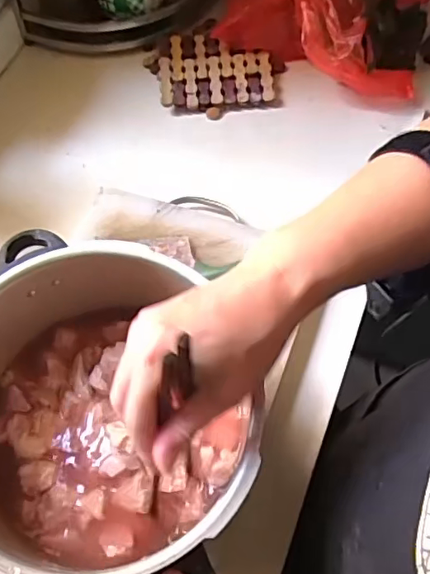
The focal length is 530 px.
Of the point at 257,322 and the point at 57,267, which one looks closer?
the point at 257,322

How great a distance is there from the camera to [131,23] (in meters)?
0.749

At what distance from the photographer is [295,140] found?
731mm

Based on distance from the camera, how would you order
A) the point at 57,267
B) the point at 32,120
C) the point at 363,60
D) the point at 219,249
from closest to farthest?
1. the point at 57,267
2. the point at 219,249
3. the point at 363,60
4. the point at 32,120

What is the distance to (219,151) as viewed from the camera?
2.392 ft

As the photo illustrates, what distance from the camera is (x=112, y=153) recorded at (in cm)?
70.0

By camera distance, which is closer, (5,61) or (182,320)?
(182,320)

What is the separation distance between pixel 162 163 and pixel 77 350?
34.1cm

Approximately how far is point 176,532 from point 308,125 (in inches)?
21.30

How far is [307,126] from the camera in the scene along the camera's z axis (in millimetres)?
730

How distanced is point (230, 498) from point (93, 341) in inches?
8.28

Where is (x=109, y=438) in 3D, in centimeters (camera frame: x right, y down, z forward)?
(-8.7, 12.4, 41.5)

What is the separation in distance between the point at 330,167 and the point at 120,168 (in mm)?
281

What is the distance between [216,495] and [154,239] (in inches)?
11.46

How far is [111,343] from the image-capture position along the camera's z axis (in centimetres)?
47.3

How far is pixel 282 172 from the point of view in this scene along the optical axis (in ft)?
2.426

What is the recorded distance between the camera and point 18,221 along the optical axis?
25.54 inches

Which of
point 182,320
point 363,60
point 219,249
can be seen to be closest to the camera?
point 182,320

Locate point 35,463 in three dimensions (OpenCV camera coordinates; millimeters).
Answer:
(-147, 144, 409)

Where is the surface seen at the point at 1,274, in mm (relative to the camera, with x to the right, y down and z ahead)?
(-171, -10, 405)

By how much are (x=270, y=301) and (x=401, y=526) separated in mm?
128

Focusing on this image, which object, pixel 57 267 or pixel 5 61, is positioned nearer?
pixel 57 267

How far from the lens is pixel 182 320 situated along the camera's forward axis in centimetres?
29.5
